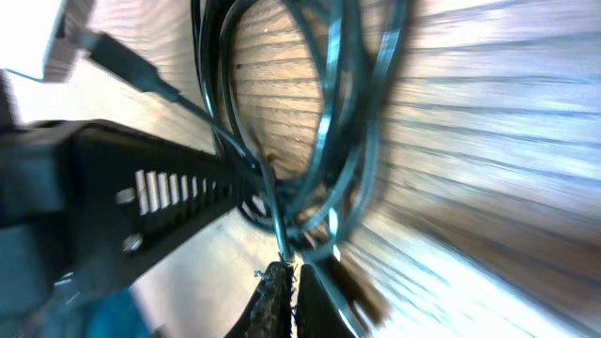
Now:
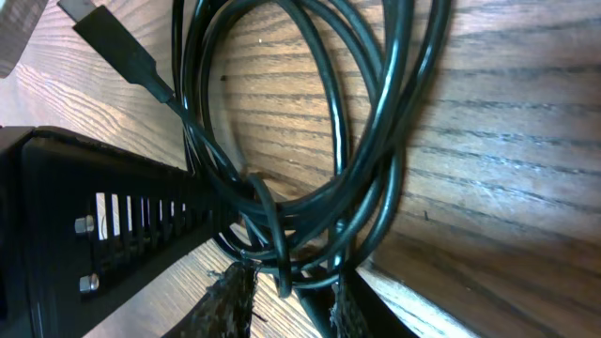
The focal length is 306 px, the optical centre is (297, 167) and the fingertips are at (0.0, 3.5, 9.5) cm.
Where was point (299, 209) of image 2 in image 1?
[294, 186]
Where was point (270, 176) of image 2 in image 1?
[282, 154]
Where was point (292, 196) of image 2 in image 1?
[296, 172]
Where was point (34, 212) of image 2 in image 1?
[85, 187]
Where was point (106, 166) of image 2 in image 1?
[142, 150]
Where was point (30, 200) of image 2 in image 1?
[82, 177]
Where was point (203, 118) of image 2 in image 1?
[223, 104]
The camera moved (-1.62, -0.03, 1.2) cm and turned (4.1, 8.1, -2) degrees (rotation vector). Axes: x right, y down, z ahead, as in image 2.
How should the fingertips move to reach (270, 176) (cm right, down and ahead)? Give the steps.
Same point in image 1: (282, 154)
Lens distortion: small
Corrected for the turn = (282, 154) rotated by (-4.1, -8.1, 2) degrees = (238, 175)
Disparity in x = 238 - 270 = -32 px
Pixels from centre = 238 - 297 = -59 px
Depth = (focal length * move right - pixels from centre * move ahead) / disparity = (306 * (-1.62) - (-59) * 1.2) / (-32) = (-495.72 - (-70.8)) / (-32) = -424.92 / (-32) = 13.3 cm
Right of the camera = (x - centre x) * depth / focal length = (270 - 297) * 13.3 / 306 = -1.2 cm
Down from the camera = (y - centre y) * depth / focal length = (176 - 167) * 13.3 / 306 = 0.4 cm
From the fingertips = (right, down, depth) - fingertips = (-1.2, 0.4, 13.3) - (0.0, 3.5, 9.5) = (-1.2, -3.1, 3.8) cm
Is that point where the fingertips would close? no
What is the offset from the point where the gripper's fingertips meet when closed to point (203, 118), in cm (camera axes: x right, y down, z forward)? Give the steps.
Same point in image 1: (223, 104)
Lens distortion: small
Corrected for the turn = (223, 104) rotated by (-4.1, -8.1, 2) degrees = (179, 121)
Disparity in x = 179 - 203 = -24 px
Pixels from centre = 179 - 297 = -118 px
Depth = (focal length * move right - pixels from centre * move ahead) / disparity = (306 * (-1.62) - (-118) * 1.2) / (-24) = (-495.72 - (-141.6)) / (-24) = -354.12 / (-24) = 14.8 cm
Right of the camera = (x - centre x) * depth / focal length = (203 - 297) * 14.8 / 306 = -4.5 cm
Down from the camera = (y - centre y) * depth / focal length = (118 - 167) * 14.8 / 306 = -2.4 cm
From the fingertips = (right, down, depth) - fingertips = (-4.5, -2.4, 14.8) - (0.0, 3.5, 9.5) = (-4.5, -5.9, 5.3) cm
Is that point where the fingertips would close? no
